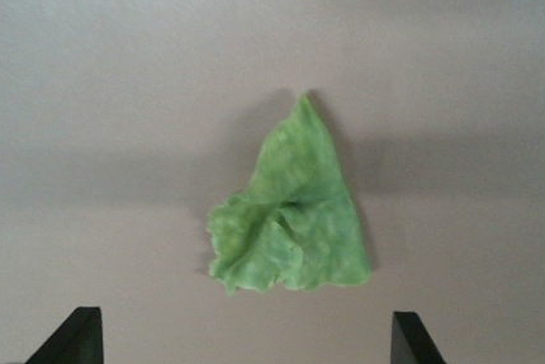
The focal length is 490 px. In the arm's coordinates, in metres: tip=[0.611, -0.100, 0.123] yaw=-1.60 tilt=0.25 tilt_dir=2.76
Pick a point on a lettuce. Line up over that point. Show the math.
Lettuce: at (292, 218)
Going straight down, the gripper lands at: (278, 193)
Offset right in the image ≈ 0.007 m
Offset up in the image ≈ -0.014 m
Image right, in the arm's axes = (cos(yaw), sin(yaw)) = (cos(-1.60), sin(-1.60)) = (-0.029, -1.000)
Image up, in the arm's axes = (-sin(yaw), cos(yaw)) = (1.000, -0.029)
Move = offset right × image right + offset up × image up = 0.007 × (-0.029, -1.000) + (-0.014) × (1.000, -0.029) = (-0.014, -0.007) m
Target = tip + move = (0.611, -0.100) + (-0.014, -0.007) = (0.597, -0.107) m
Length of the move = √((-0.014)² + (-0.007)²) = 0.016 m
Lined up before moving (within 0.02 m)? 0.016 < 0.02, so yes
